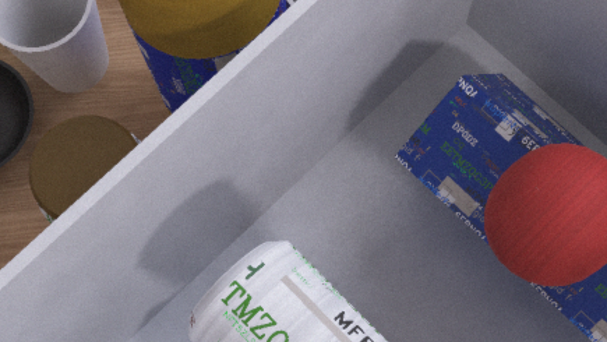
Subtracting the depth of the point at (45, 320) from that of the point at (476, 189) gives 7.6 centimeters.
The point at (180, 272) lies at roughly 58.5 centimeters from the camera.
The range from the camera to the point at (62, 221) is 40.7 centimeters.
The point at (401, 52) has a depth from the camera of 60.0 centimeters.
